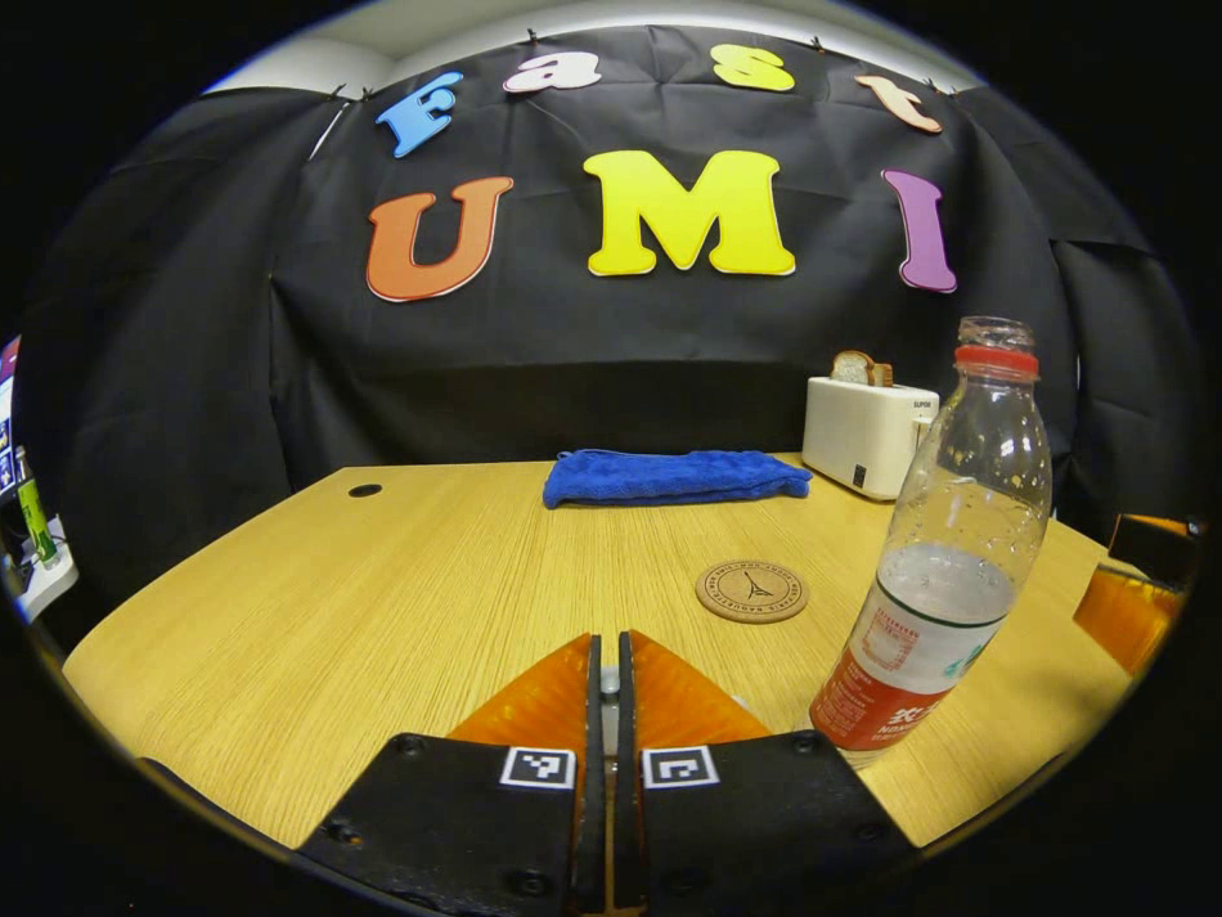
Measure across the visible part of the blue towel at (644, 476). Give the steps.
True size ≈ 34.3 cm
Opposite edges: (546, 480), (807, 471)
Size in the image = sqrt((807 - 546)^2 + (480 - 471)^2) = 261 px
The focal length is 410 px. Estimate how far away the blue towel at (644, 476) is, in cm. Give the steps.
Depth = focal length * true size / size in the image = 410 * 34.3 / 261 = 53.9 cm
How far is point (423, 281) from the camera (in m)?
0.615
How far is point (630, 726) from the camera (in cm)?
8.5
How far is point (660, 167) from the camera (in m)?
0.522
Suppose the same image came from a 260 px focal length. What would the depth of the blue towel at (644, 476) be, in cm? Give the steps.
Depth = focal length * true size / size in the image = 260 * 34.3 / 261 = 34.2 cm
